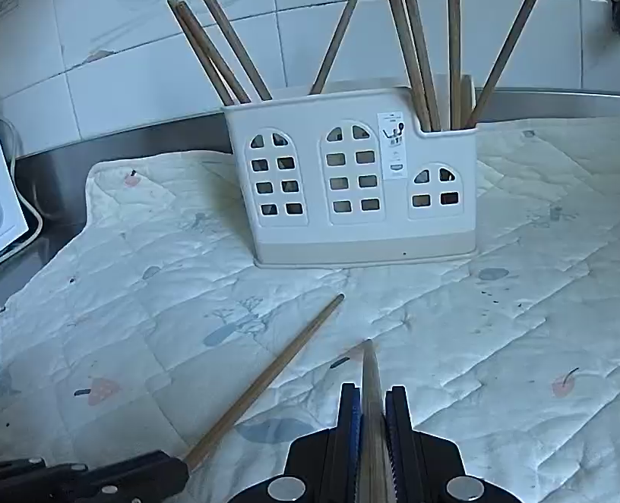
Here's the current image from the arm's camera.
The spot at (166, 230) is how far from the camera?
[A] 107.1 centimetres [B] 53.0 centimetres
B
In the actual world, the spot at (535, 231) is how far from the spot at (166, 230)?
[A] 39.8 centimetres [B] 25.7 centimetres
A
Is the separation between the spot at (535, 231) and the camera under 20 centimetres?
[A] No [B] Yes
A
